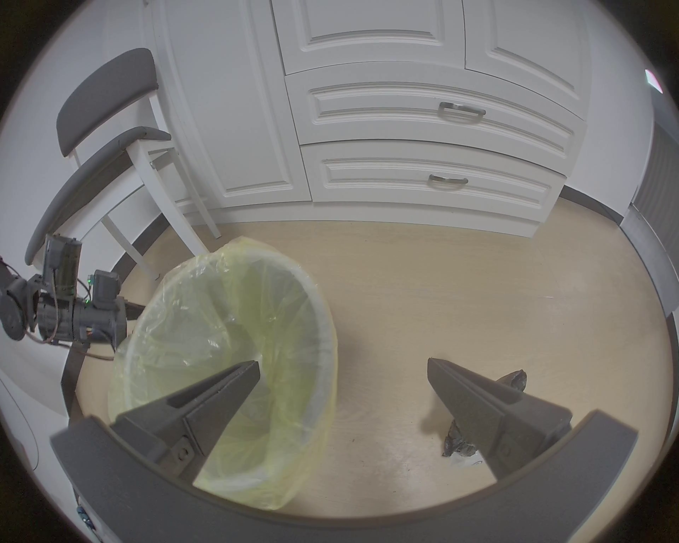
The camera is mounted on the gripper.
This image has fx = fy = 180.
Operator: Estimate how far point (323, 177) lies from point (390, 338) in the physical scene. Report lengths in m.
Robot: 0.458 meters.
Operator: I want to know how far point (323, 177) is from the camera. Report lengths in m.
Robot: 0.498 meters.
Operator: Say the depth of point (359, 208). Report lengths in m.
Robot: 0.565 meters.
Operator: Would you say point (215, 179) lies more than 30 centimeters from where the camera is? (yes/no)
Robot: Yes.
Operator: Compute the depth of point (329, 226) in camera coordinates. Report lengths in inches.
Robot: 24.0 inches.
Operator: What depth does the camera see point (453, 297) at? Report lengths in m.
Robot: 0.387 meters.
